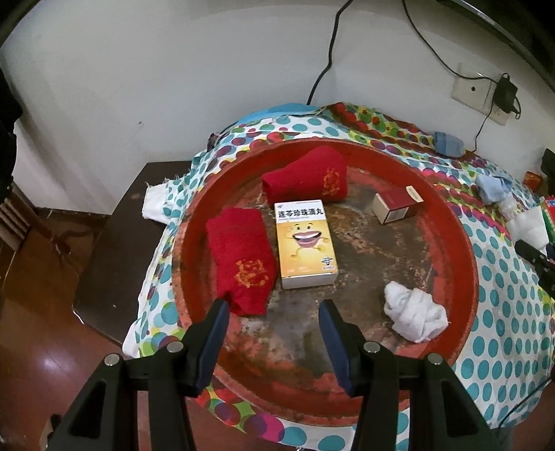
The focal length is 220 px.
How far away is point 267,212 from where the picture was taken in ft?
0.871

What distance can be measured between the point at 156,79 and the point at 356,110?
0.445 m

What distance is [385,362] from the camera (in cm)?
5.8

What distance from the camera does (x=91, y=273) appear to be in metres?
0.382

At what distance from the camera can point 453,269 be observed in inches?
7.92

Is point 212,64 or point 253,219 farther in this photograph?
point 212,64

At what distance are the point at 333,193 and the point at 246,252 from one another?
0.423 ft

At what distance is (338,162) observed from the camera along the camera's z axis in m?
0.251

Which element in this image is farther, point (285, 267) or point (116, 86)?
point (116, 86)

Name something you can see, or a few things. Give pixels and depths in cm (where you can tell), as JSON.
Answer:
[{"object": "dark red cigarette pack", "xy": [395, 207], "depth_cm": 23.0}, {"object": "round red tray", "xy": [470, 255]}, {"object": "knotted white sock", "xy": [415, 311], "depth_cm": 15.4}]

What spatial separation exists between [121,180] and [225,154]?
2.167ft

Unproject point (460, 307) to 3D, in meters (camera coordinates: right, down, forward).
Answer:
(0.194, 0.081, 0.164)

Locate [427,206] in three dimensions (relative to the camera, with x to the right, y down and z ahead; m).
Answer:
(0.201, -0.030, 0.250)

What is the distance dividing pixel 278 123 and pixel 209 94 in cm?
20.3

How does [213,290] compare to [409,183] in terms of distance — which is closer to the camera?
[213,290]

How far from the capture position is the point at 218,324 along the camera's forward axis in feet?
0.302

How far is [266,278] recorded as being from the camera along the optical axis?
0.186 meters

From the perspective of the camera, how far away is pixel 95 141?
0.548m
